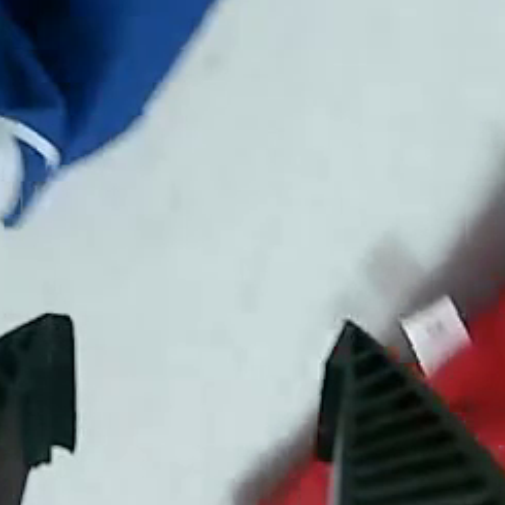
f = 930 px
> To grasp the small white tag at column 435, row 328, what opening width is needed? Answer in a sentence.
The small white tag at column 435, row 328 has a width of 14 mm.
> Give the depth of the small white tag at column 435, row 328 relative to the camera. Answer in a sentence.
Measured from the camera, the small white tag at column 435, row 328 is 238 mm away.
